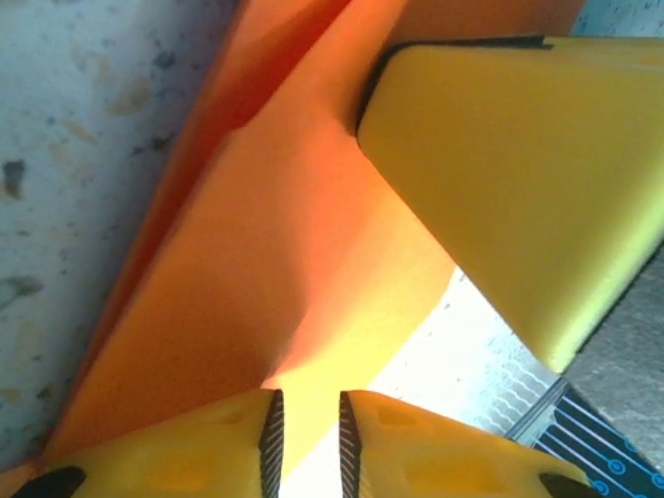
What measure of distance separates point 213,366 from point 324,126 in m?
0.038

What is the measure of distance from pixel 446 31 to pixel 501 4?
1.5 centimetres

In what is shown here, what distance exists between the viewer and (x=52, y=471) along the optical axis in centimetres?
6.2

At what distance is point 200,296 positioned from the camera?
0.066m

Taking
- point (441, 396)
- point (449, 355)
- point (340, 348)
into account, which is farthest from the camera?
point (441, 396)

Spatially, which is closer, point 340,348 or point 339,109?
point 339,109

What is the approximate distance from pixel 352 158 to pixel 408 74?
1.5 cm

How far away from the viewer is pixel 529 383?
0.376 meters

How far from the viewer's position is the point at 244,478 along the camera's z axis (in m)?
0.062

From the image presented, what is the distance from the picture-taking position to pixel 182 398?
0.076 metres

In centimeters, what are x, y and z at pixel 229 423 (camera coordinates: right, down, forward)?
(-1.5, 2.5, 7.5)

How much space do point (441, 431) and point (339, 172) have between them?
0.128 ft

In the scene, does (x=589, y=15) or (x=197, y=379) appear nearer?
(x=197, y=379)

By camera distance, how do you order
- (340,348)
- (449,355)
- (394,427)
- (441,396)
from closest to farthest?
(394,427) → (340,348) → (449,355) → (441,396)

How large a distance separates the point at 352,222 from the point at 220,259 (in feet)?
0.088

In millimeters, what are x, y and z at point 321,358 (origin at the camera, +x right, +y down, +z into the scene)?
(-2, 21, 103)

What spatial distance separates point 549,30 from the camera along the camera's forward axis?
10.5 cm

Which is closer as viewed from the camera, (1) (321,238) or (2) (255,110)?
(2) (255,110)

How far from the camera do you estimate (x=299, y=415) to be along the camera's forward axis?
0.110 m

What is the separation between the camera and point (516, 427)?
487 millimetres

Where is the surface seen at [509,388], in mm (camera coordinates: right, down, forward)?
(105, 83, 321)

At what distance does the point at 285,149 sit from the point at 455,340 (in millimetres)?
128

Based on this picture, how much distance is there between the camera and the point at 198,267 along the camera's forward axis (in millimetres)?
63
